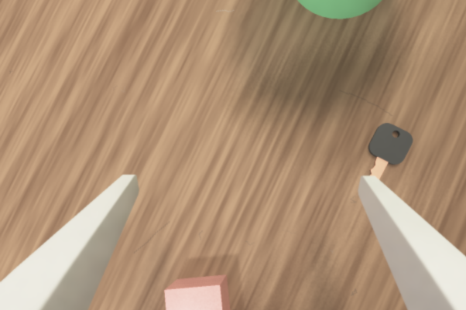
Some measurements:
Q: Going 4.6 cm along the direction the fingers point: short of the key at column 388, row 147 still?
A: Yep
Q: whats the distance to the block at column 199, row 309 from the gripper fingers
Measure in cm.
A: The fingertips are 8.4 cm from the block at column 199, row 309.
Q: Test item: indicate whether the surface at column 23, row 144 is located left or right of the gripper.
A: My answer: left.
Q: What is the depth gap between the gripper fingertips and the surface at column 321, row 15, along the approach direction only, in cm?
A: Around 10.9 cm to go.
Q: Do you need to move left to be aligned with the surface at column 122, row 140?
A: Yep
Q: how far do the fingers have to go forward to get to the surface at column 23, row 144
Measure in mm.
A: 84 mm in the pointing direction.
